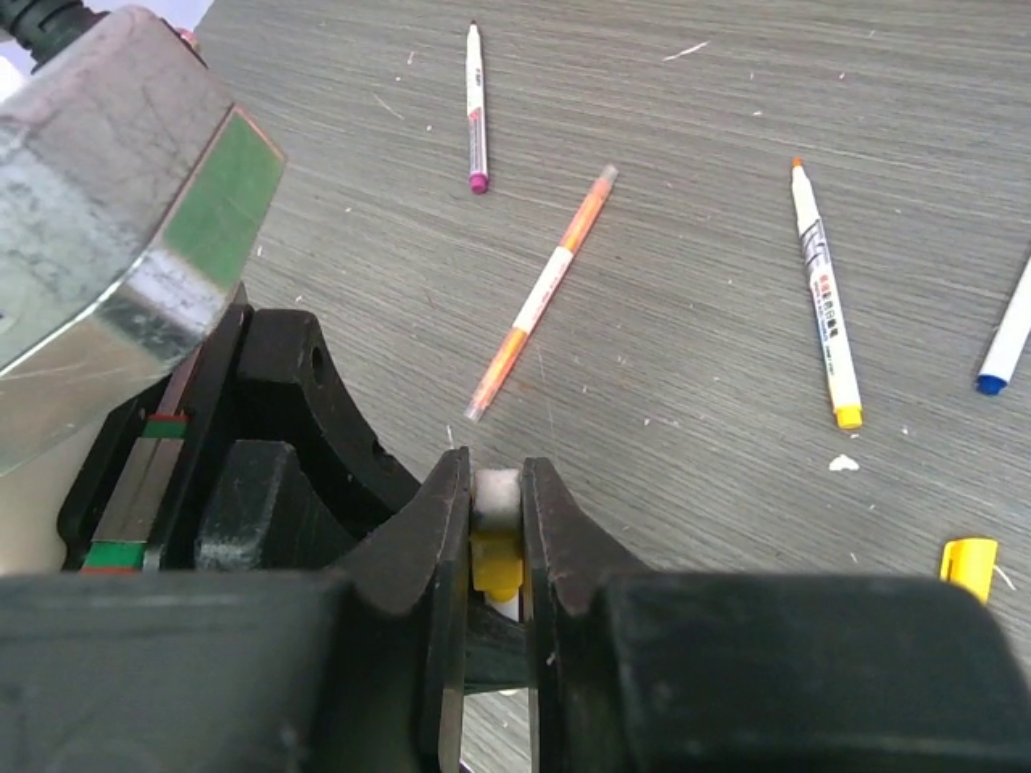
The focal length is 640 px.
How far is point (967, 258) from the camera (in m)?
0.266
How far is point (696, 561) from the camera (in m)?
0.267
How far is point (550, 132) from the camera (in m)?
0.365
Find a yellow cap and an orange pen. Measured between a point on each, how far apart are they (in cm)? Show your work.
Yellow cap: pixel (968, 559), depth ≈ 22.6 cm
Orange pen: pixel (559, 261), depth ≈ 32.8 cm
Offset in the image plane ≈ 18.9 cm
Depth offset = 32.8 − 22.6 = 10.2 cm
Distance = √(offset in the image plane² + depth offset²) = √(18.9² + 10.2²) = 21.5 cm
